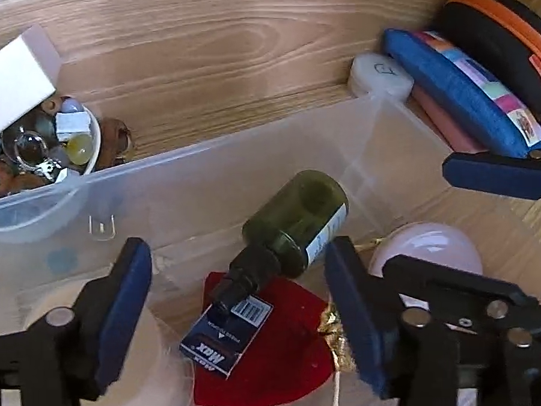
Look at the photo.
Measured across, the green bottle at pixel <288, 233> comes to 39 millimeters.
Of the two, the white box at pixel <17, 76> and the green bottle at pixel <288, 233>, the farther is the green bottle.
